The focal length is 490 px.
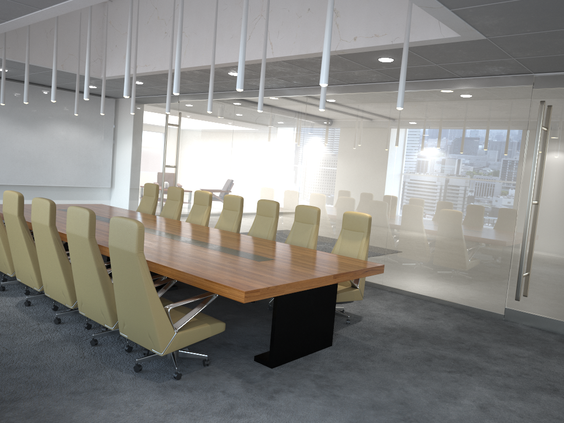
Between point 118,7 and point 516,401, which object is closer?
point 516,401

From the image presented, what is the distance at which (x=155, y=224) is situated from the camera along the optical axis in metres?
7.50

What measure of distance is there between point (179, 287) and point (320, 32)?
4184mm

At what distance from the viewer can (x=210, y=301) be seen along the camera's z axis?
4.42 m

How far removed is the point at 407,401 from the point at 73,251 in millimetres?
3380

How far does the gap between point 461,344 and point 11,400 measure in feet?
15.5

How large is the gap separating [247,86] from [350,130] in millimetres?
2491

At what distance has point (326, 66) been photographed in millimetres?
3997

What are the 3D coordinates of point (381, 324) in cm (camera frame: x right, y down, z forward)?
(130, 148, 640)

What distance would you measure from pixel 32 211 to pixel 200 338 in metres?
2.38

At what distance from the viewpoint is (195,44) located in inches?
322

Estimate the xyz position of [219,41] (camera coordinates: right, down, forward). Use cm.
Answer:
(-100, -271, 778)

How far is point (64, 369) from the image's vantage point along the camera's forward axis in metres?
4.31

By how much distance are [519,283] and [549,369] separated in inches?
65.8

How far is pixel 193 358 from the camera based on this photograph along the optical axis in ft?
15.7

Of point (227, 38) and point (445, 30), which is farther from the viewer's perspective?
point (227, 38)

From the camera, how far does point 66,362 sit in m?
4.46

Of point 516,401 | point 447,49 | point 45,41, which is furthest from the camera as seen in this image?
point 45,41

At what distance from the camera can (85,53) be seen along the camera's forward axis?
32.4 ft

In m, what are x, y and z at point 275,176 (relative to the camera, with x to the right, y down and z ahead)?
(-0.13, -0.71, 9.93)

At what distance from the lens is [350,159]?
28.7 ft

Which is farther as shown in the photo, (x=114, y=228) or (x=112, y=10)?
(x=112, y=10)

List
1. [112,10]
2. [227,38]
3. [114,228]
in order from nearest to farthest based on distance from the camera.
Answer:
[114,228] → [227,38] → [112,10]
